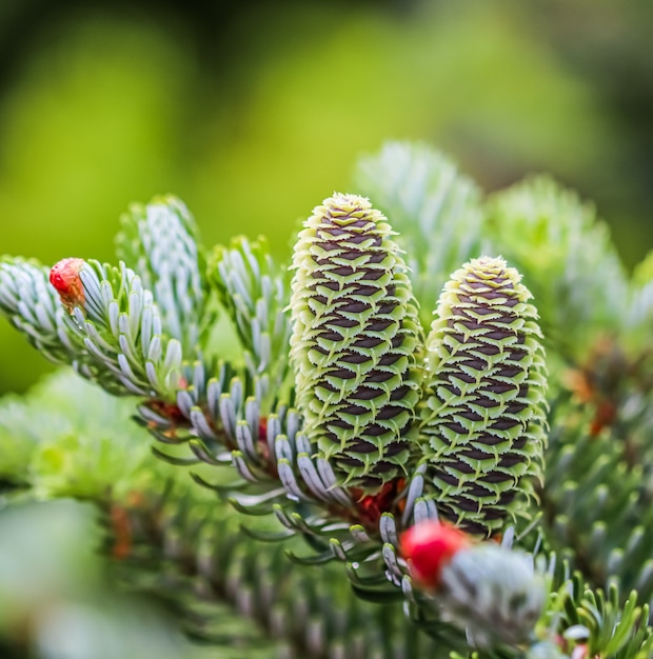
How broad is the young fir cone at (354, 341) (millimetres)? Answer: 25mm
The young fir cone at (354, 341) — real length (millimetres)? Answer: 57mm
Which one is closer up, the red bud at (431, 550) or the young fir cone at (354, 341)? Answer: the red bud
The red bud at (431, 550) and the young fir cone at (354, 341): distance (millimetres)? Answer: 59mm
